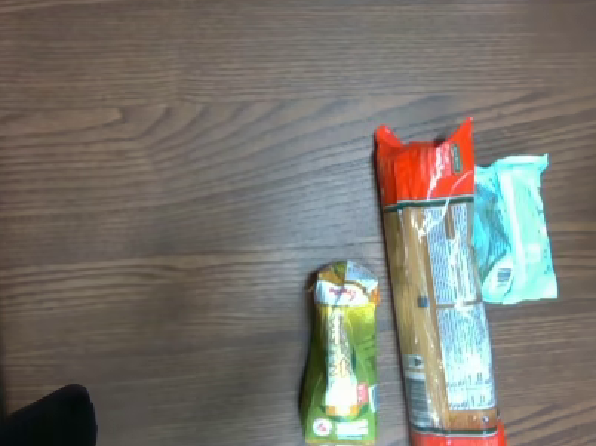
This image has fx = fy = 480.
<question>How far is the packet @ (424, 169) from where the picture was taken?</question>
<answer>37.1 centimeters</answer>
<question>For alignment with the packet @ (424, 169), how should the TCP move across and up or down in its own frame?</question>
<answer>6.5 centimeters right; 4.1 centimeters down</answer>
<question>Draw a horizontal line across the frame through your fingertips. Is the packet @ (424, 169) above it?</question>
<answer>yes</answer>
